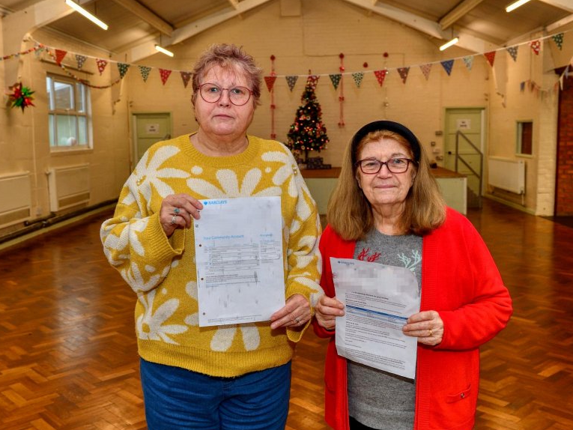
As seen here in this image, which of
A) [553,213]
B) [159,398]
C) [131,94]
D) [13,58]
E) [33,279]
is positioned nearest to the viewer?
[159,398]

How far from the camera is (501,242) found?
7361 millimetres

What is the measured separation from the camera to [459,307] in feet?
4.91

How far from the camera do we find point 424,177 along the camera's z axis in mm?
1532

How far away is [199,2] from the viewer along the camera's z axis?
1101 centimetres

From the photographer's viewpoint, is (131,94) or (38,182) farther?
(131,94)

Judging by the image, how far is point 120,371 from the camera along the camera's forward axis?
11.4 ft

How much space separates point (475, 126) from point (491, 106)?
0.59 metres

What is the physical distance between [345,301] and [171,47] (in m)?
12.4

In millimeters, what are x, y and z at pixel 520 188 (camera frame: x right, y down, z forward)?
(4261, -484, 10368)

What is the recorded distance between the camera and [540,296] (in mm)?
4983

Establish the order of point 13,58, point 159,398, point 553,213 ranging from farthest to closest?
point 553,213 → point 13,58 → point 159,398

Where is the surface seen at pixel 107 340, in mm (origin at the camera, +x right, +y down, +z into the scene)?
(-1259, 882, 4047)

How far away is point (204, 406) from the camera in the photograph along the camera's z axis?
143 cm

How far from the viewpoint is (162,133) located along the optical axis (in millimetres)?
13309

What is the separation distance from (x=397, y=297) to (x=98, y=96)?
10.8 m

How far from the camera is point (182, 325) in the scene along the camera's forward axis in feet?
4.63

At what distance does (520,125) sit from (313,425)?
9.47 metres

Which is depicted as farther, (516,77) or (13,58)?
(516,77)

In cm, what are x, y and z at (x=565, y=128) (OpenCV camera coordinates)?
(466, -145, 952)

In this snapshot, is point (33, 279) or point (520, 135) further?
point (520, 135)

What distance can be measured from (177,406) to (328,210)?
2.19ft

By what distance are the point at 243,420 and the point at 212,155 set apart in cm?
67
